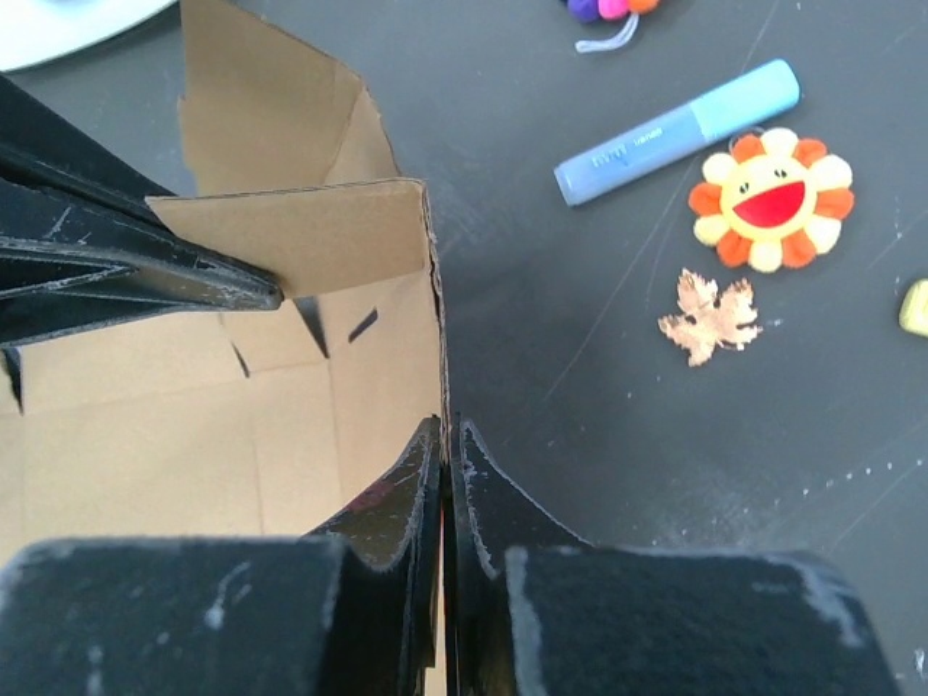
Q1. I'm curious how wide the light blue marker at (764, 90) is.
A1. 0.024 m.

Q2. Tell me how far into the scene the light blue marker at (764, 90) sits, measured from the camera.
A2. 0.265 m.

